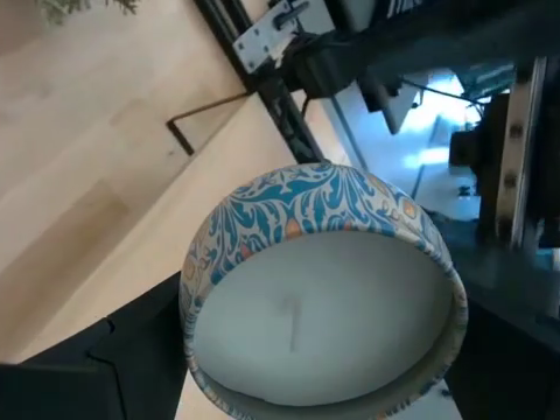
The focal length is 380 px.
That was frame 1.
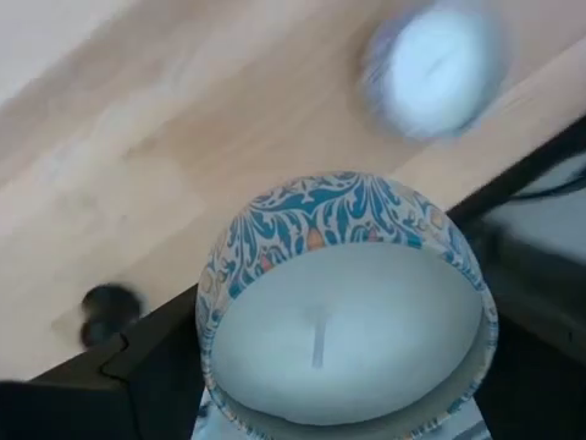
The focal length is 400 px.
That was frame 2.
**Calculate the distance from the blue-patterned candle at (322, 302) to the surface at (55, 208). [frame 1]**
0.362 meters

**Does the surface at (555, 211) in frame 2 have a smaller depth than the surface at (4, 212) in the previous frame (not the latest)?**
yep

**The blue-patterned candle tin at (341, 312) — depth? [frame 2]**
0.083 meters

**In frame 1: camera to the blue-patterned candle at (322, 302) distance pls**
0.084 meters

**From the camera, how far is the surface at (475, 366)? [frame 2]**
0.085 meters

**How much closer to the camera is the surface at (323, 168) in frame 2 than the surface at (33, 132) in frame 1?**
0.139 meters

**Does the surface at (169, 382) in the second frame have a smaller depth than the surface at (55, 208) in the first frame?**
yep

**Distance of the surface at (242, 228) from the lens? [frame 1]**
0.075 meters

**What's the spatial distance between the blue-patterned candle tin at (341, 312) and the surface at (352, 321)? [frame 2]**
0.004 meters

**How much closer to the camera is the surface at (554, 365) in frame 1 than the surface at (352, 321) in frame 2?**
0.025 meters

